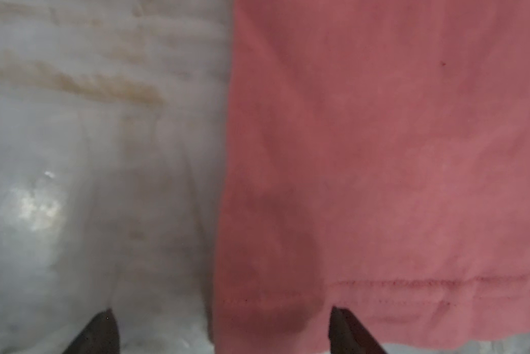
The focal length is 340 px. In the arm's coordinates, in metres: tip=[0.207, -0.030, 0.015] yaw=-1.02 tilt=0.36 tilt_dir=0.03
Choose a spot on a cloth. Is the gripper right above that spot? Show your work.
Cloth: at (473, 180)
Going straight down, the gripper lands at: (215, 313)
Offset right in the image ≈ 0.086 m
Offset up in the image ≈ 0.034 m
Image right, in the arm's axes = (cos(yaw), sin(yaw)) = (cos(-1.02), sin(-1.02)) = (0.523, -0.852)
Image up, in the arm's axes = (-sin(yaw), cos(yaw)) = (0.852, 0.523)
Move = offset right × image right + offset up × image up = 0.086 × (0.523, -0.852) + 0.034 × (0.852, 0.523) = (0.074, -0.055) m
New position = tip + move = (0.207, -0.030) + (0.074, -0.055) = (0.281, -0.085) m
Distance to move = √(0.074² + (-0.055)²) = 0.092 m
Lined up (within 0.02 m)? 0.092 ≥ 0.02, so no
